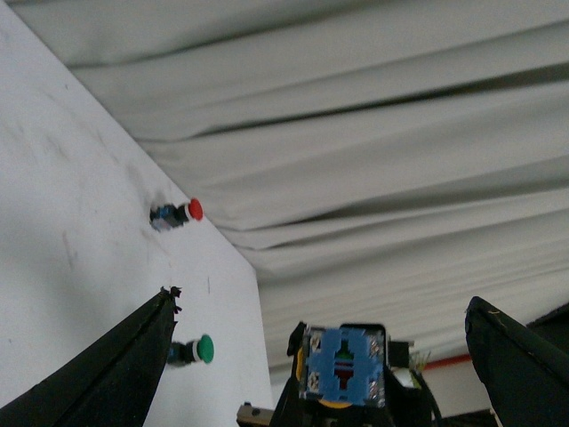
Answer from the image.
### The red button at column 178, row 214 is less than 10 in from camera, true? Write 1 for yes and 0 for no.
0

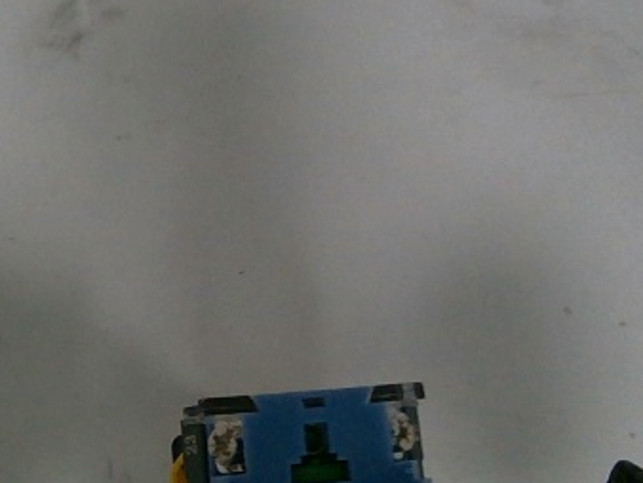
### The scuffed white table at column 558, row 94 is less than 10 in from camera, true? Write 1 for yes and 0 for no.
1

